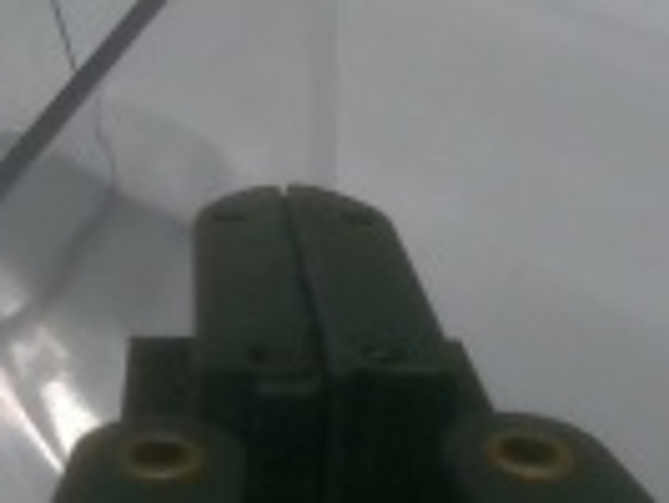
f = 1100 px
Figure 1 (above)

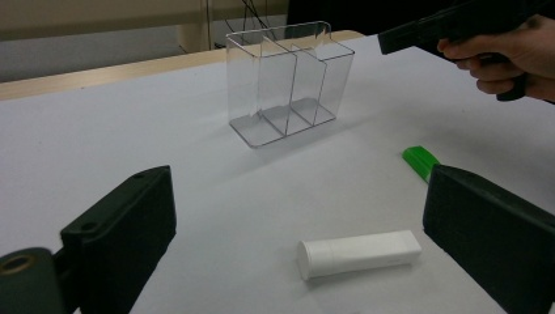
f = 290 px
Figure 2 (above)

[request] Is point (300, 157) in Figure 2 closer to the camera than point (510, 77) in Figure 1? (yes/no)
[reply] no
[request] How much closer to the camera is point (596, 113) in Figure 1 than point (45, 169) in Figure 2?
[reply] 7.7cm
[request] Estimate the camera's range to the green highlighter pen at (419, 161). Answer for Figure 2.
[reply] roughly 29.5cm
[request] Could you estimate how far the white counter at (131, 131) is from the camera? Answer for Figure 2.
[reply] roughly 31.1cm
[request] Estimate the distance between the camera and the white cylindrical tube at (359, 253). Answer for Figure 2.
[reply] roughly 20.0cm
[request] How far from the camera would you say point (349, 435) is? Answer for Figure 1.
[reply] roughly 7.8cm
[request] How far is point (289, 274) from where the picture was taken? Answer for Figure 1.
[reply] roughly 9.3cm
